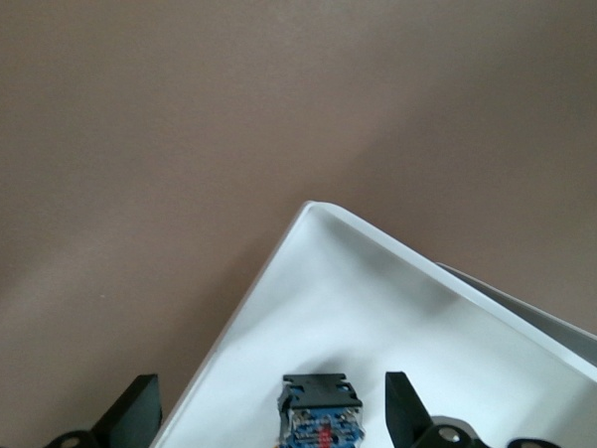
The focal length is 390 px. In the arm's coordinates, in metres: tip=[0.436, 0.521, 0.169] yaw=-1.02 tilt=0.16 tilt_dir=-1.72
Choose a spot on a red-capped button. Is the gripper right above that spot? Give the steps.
Red-capped button: pixel (324, 431)
Spot straight below the gripper: (268, 353)
Error right in the picture: about 0.023 m
Error up in the picture: about -0.026 m
Picture right, in the arm's axes = (cos(yaw), sin(yaw)) = (cos(-1.02), sin(-1.02)) = (0.523, -0.852)
Picture up, in the arm's axes = (-sin(yaw), cos(yaw)) = (0.852, 0.523)
Move = error right * picture right + error up * picture up = 0.023 * (0.523, -0.852) + (-0.026) * (0.852, 0.523) = (-0.010, -0.033) m
New position = tip + move = (0.436, 0.521) + (-0.010, -0.033) = (0.426, 0.488) m
Distance to move = sqrt((-0.010)^2 + (-0.033)^2) = 0.034 m
Lined up (within 0.02 m)? 0.034 >= 0.02, so no
